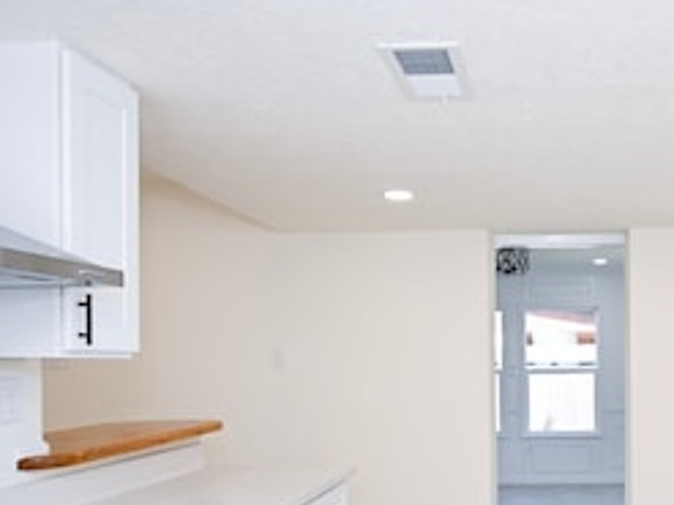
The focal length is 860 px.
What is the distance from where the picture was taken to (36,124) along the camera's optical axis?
242 centimetres

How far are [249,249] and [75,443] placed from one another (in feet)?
8.52

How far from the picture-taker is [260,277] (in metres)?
5.51

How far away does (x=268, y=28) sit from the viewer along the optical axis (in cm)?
221

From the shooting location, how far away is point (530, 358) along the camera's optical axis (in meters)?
9.05

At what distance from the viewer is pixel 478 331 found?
514cm

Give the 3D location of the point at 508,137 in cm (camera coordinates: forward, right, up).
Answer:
(302, 61, 40)

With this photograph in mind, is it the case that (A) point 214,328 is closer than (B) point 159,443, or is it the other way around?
(B) point 159,443

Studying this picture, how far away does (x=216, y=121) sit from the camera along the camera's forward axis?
10.0 ft

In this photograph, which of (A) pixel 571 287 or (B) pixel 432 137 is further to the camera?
(A) pixel 571 287

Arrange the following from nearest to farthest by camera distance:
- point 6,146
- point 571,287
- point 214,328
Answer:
point 6,146 < point 214,328 < point 571,287

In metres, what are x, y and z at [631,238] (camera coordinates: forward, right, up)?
(4.91, 1.74, 0.10)

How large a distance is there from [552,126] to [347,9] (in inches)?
41.4

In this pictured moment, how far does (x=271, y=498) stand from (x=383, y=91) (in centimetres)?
138

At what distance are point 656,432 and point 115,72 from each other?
3.58 metres

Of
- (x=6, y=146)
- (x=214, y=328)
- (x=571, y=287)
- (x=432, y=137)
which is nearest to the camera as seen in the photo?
(x=6, y=146)

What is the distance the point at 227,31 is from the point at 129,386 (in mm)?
3467

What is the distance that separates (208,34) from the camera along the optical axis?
2.28 metres

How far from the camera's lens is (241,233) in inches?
217

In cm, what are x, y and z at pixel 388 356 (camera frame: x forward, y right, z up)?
(530, 33, -64)

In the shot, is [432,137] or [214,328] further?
[214,328]

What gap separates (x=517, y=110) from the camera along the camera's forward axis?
2701 mm

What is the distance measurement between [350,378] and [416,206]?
1397 mm
